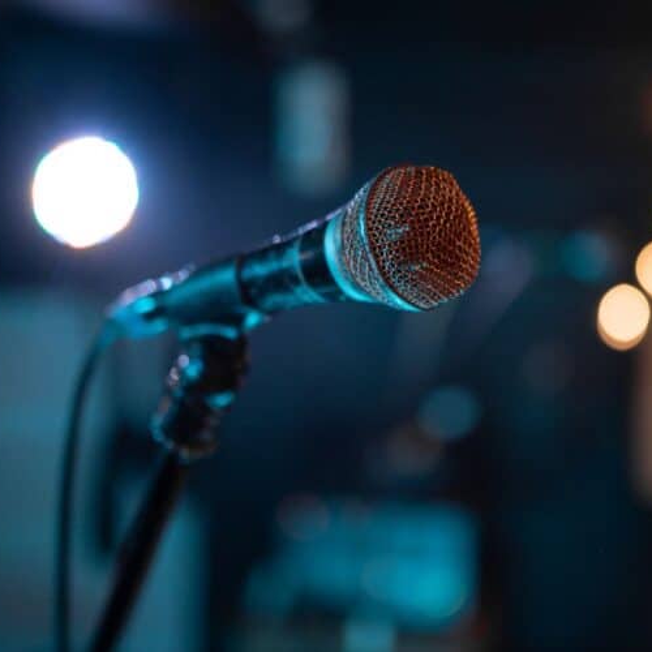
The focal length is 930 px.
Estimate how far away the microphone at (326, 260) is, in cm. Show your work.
Opposite edges: (120, 335), (456, 178)
Physical size across the line of sight: about 27.0 cm
Size in pixels = sqrt((456 - 120)^2 + (335 - 178)^2) = 371 px
Distance = focal length * physical size / size in pixels = 930 * 27.0 / 371 = 67.7 cm
